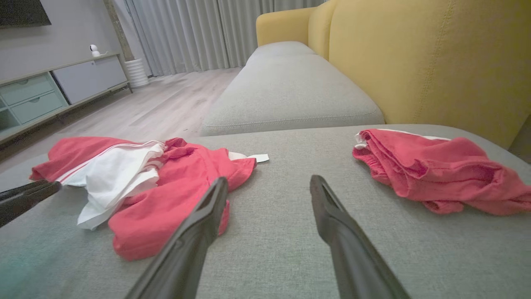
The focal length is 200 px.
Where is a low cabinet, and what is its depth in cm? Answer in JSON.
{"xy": [62, 87], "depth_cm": 178.5}
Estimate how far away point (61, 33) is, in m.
2.076
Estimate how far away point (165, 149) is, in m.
0.342
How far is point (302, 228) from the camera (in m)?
0.210
